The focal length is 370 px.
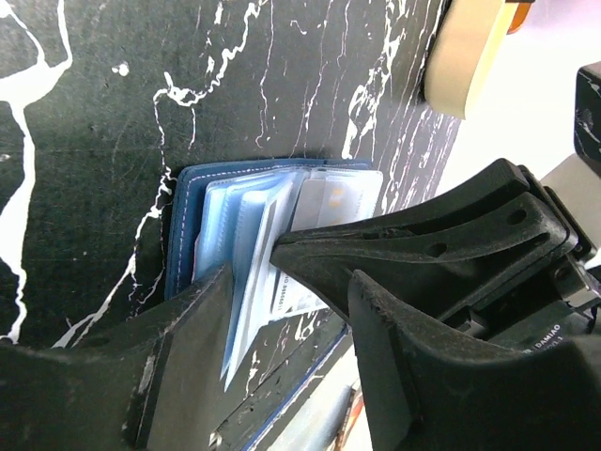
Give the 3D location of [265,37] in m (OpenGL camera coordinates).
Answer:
(-0.011, 0.070, -0.135)

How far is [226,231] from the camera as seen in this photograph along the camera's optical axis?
5.63 inches

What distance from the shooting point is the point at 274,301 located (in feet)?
0.693

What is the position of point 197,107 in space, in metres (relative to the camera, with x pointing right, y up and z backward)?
(-0.031, 0.039, -0.120)

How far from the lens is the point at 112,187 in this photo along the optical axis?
0.104m

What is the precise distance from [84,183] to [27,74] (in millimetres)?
28

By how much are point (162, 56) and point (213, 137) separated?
0.034m

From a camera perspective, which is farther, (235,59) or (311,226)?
(311,226)

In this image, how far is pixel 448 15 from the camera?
12.40 inches

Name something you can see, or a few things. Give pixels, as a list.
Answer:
- fanned clear sleeves [235,234]

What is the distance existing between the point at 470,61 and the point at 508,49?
450mm

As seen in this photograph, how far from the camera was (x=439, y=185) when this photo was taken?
743 mm

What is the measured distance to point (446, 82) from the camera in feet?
1.057

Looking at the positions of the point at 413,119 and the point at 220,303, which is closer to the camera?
the point at 220,303

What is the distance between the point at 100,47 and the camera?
0.087 m

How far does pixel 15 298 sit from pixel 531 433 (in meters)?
0.109

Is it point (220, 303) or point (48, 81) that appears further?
point (220, 303)

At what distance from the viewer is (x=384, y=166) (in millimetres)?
338
